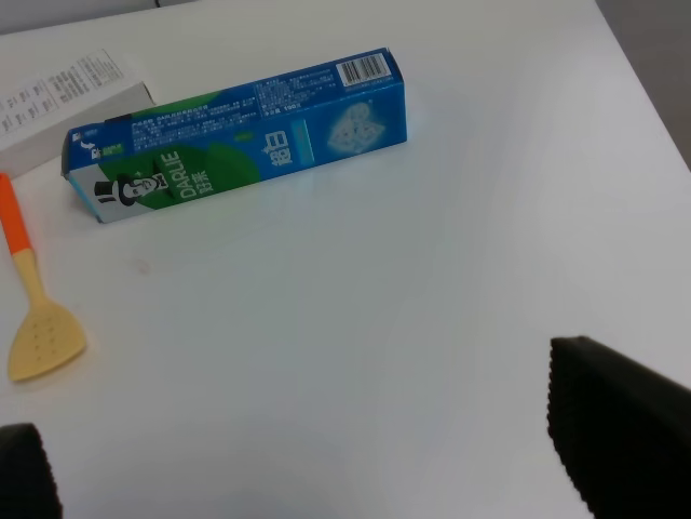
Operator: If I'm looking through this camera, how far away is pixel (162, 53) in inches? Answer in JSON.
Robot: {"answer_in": 22.6}
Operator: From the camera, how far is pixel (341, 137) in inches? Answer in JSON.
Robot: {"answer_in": 18.0}
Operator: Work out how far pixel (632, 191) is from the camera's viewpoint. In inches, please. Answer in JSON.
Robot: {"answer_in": 17.3}
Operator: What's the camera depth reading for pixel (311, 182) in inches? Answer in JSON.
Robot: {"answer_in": 18.2}
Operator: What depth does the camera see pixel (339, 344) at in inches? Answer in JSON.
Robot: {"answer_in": 15.0}
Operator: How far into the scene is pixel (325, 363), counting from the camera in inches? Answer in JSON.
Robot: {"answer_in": 14.7}
